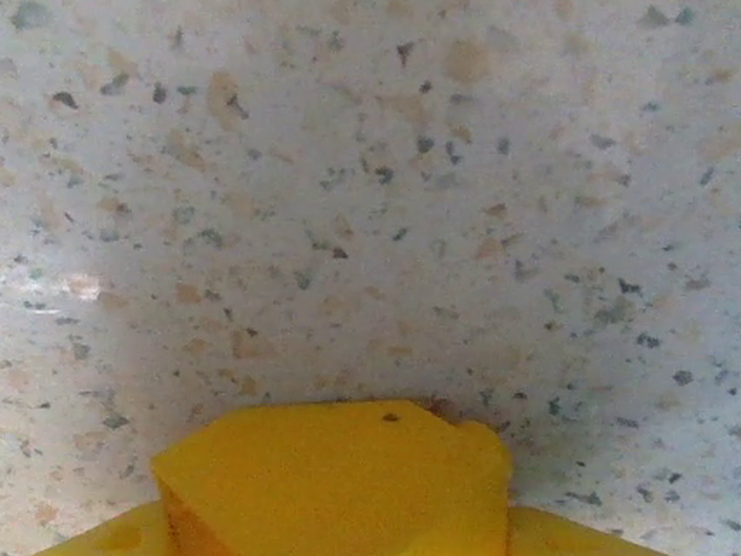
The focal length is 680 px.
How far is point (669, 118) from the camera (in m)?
0.068
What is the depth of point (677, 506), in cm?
9.5
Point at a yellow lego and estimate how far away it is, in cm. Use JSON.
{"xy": [340, 529], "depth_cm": 7.1}
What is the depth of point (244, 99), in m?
0.068
